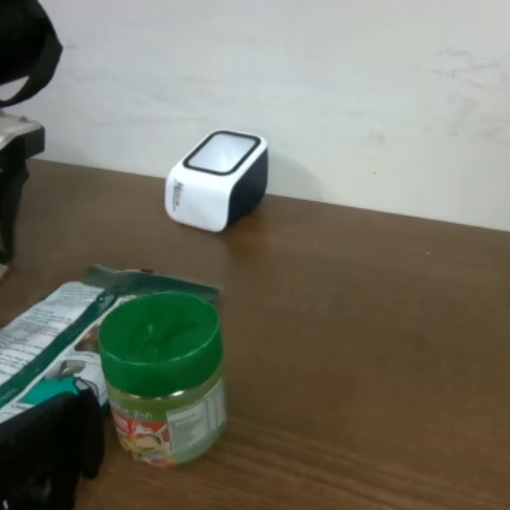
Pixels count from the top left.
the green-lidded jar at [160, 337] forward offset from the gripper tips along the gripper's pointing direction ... 136 mm.
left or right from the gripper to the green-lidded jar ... Left.
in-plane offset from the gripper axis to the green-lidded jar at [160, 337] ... 85 mm to the left / 75 mm down.
